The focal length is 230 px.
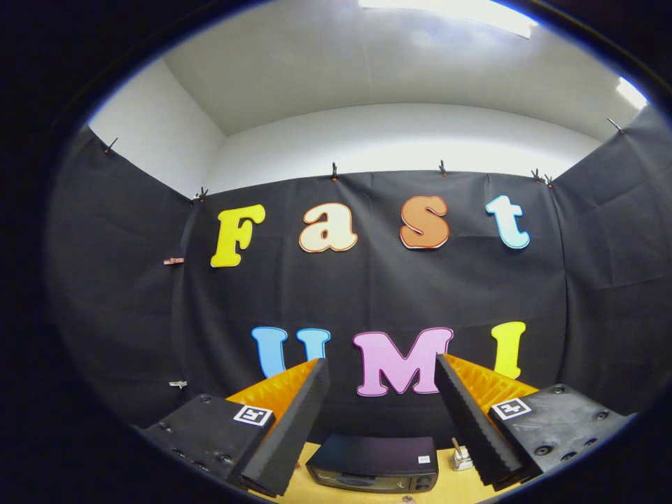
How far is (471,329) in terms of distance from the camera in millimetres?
638

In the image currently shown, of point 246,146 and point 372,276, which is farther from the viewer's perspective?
point 246,146

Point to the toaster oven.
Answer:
(374, 463)

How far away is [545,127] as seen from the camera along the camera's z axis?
101.5 cm

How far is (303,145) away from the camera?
4.741 ft

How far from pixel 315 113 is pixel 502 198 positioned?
162.9 cm

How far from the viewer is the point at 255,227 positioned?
0.933 metres

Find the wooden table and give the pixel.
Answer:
(448, 483)

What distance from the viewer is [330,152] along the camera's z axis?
1362mm

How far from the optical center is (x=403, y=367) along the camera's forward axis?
656 mm

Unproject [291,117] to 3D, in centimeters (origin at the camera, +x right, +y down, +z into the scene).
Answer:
(-46.7, -134.6, 162.0)

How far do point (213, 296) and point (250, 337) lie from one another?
0.906ft

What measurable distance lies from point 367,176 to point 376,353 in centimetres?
78.6

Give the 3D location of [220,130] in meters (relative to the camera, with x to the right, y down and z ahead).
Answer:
(-1.241, -1.359, 1.695)

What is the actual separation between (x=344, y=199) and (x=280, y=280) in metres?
0.439

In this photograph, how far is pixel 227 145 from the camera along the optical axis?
1.718 metres

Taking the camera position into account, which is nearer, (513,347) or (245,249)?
(513,347)

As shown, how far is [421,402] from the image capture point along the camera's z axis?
0.596 m

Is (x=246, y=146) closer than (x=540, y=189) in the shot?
No
